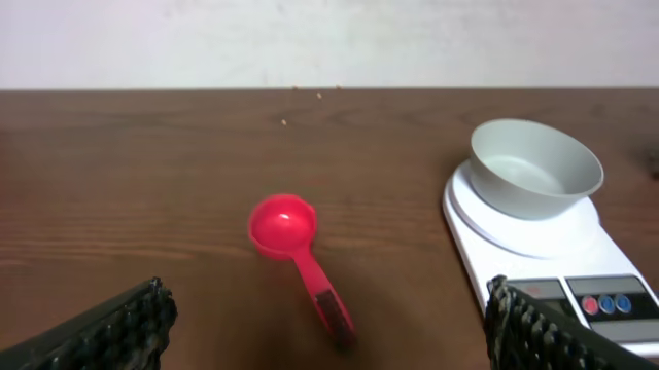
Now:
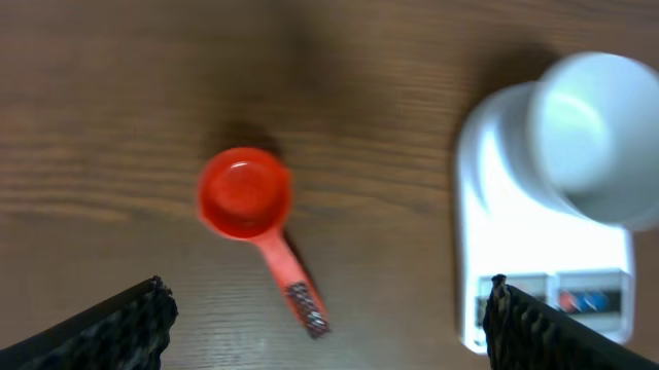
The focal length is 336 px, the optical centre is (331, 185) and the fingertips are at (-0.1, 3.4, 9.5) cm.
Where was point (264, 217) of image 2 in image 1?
[297, 238]
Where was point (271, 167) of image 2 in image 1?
[303, 208]
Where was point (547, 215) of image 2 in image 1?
[531, 229]
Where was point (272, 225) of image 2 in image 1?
[304, 243]
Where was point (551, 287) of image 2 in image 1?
[568, 290]
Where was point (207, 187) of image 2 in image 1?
[256, 219]
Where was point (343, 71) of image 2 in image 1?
[349, 172]
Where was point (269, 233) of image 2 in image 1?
[301, 249]
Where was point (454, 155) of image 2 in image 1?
[444, 212]
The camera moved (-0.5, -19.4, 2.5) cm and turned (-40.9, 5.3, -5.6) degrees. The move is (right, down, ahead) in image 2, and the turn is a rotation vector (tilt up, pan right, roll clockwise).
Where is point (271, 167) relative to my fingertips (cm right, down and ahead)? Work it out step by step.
Match in image 1: (303, 208)
Lens distortion: small
Corrected for the turn = (303, 208) rotated by (40.9, -5.3, 5.6) degrees = (270, -76)
Disparity in y = -76 - 167 = -243 px
Pixels from centre = -76 - 185 = -261 px
Depth = (focal length * move down - pixels from centre * move ahead) / disparity = (336 * (-19.4) - (-261) * 2.5) / (-243) = (-6518.4 - (-652.5)) / (-243) = -5865.9 / (-243) = 24.1 cm
Right of the camera = (x - centre x) * depth / focal length = (271 - 331) * 24.1 / 336 = -4.3 cm
Down from the camera = (y - centre y) * depth / focal length = (167 - 185) * 24.1 / 336 = -1.3 cm
Offset = (right, down, depth) - fingertips = (-4.3, -1.3, 24.1) - (-0.1, 3.4, 9.5) = (-4.2, -4.7, 14.6) cm
Between the fingers? no
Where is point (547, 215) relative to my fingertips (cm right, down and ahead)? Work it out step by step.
Match in image 1: (531, 229)
Lens distortion: small
Corrected for the turn = (531, 229) rotated by (40.9, -5.3, 5.6) degrees = (525, -9)
Disparity in y = -9 - 215 = -224 px
Pixels from centre = -9 - 185 = -194 px
Depth = (focal length * move down - pixels from centre * move ahead) / disparity = (336 * (-19.4) - (-194) * 2.5) / (-224) = (-6518.4 - (-485)) / (-224) = -6033.4 / (-224) = 26.9 cm
Right of the camera = (x - centre x) * depth / focal length = (547 - 331) * 26.9 / 336 = 17.3 cm
Down from the camera = (y - centre y) * depth / focal length = (215 - 185) * 26.9 / 336 = 2.4 cm
Offset = (right, down, depth) - fingertips = (17.3, 2.4, 26.9) - (-0.1, 3.4, 9.5) = (17.4, -1.0, 17.4) cm
Between the fingers? no
